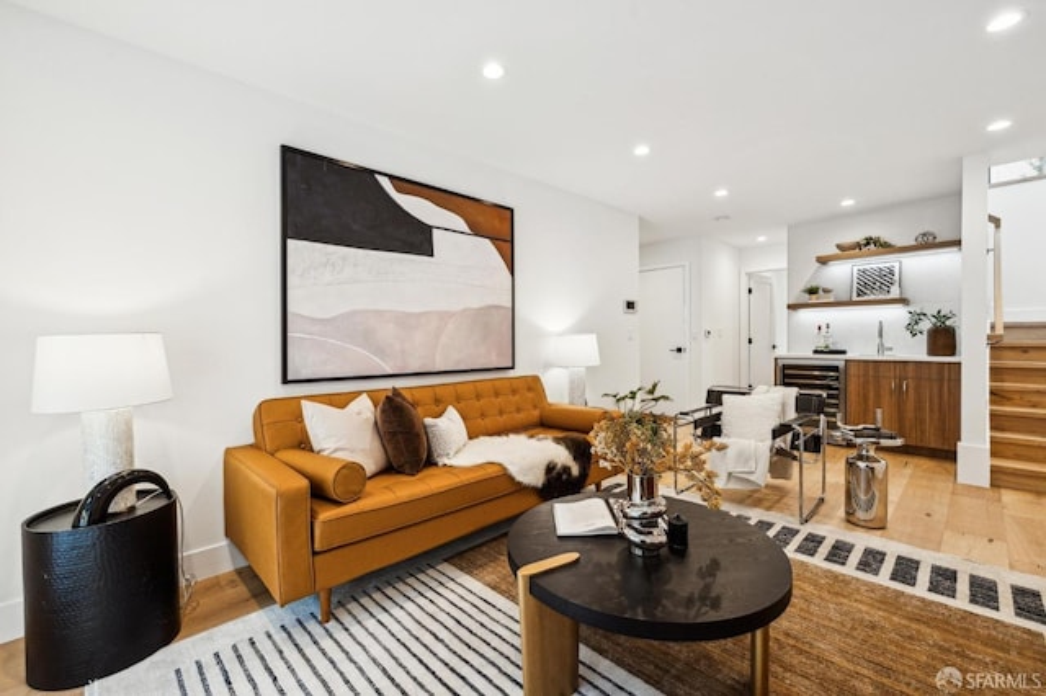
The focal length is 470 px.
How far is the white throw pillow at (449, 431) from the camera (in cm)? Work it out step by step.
Endpoints: (452, 405), (438, 464)
True span ≈ 34.8 cm
Span in pixels = √((452 − 438)² + (464 − 405)²) = 61 px
Depth = focal length × true span ÷ span in pixels = 470 × 34.8 ÷ 61 = 268.1 cm
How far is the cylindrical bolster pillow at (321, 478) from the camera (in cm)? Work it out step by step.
Endpoints: (274, 456), (367, 479)
True span ≈ 41.1 cm
Span in pixels = √((367 − 274)² + (479 − 456)²) = 96 px
Depth = focal length × true span ÷ span in pixels = 470 × 41.1 ÷ 96 = 201.2 cm
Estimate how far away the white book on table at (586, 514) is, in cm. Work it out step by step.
Endpoints: (553, 519), (613, 515)
True span ≈ 23.6 cm
Span in pixels = √((613 − 553)² + (519 − 515)²) = 60 px
Depth = focal length × true span ÷ span in pixels = 470 × 23.6 ÷ 60 = 184.9 cm
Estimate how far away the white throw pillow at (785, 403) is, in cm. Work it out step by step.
Endpoints: (751, 392), (798, 392)
True span ≈ 34.9 cm
Span in pixels = 798 − 751 = 47 px
Depth = focal length × true span ÷ span in pixels = 470 × 34.9 ÷ 47 = 349.0 cm
